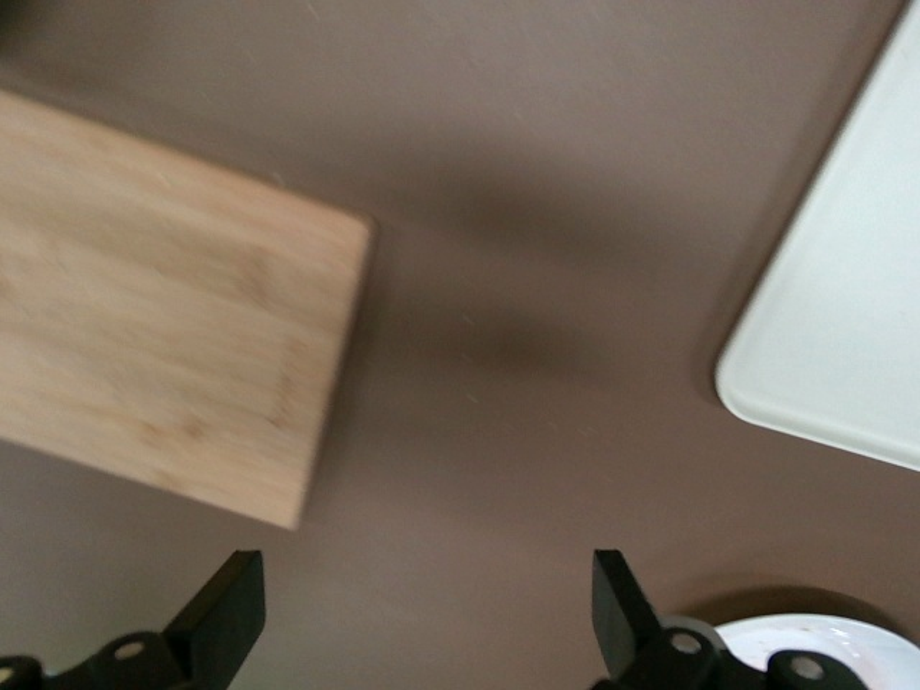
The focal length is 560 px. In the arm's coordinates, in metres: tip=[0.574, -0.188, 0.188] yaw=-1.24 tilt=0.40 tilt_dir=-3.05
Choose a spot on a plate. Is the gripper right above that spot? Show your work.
Plate: pixel (825, 640)
Spot straight below the gripper: (478, 308)
Offset right in the picture ≈ 0.256 m
Offset up in the picture ≈ -0.246 m
Picture right, in the arm's axes = (cos(yaw), sin(yaw)) = (cos(-1.24), sin(-1.24)) = (0.325, -0.946)
Picture up, in the arm's axes = (-sin(yaw), cos(yaw)) = (0.946, 0.325)
Move = offset right · picture right + offset up · picture up = 0.256 · (0.325, -0.946) + (-0.246) · (0.946, 0.325) = (-0.150, -0.322) m
New position = tip + move = (0.574, -0.188) + (-0.150, -0.322) = (0.424, -0.510) m
Distance to move = √((-0.150)² + (-0.322)²) = 0.355 m
Lined up (within 0.02 m)? 0.355 ≥ 0.02, so no
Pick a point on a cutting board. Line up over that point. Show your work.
Cutting board: pixel (158, 360)
Spot straight below the gripper: (478, 308)
Offset right in the picture ≈ -0.204 m
Offset up in the picture ≈ -0.034 m
Picture right, in the arm's axes = (cos(yaw), sin(yaw)) = (cos(-1.24), sin(-1.24)) = (0.325, -0.946)
Picture up, in the arm's axes = (-sin(yaw), cos(yaw)) = (0.946, 0.325)
Move = offset right · picture right + offset up · picture up = -0.204 · (0.325, -0.946) + (-0.034) · (0.946, 0.325) = (-0.098, 0.182) m
New position = tip + move = (0.574, -0.188) + (-0.098, 0.182) = (0.476, -0.006) m
Distance to move = √((-0.098)² + 0.182²) = 0.207 m
Lined up before the move (within 0.02 m)? 0.207 ≥ 0.02, so no
